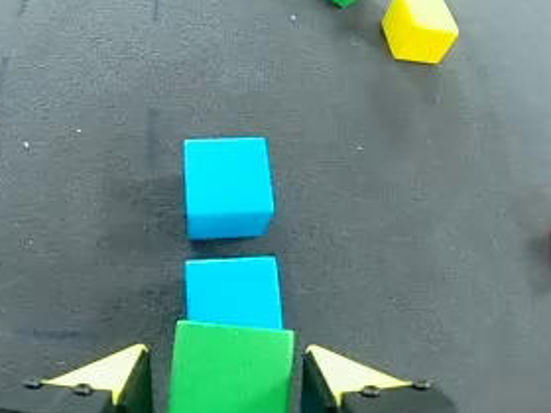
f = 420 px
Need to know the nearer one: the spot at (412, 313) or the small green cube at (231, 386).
The small green cube at (231, 386).
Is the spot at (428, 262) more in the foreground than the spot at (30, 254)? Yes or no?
No.
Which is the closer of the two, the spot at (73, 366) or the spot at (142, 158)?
The spot at (73, 366).
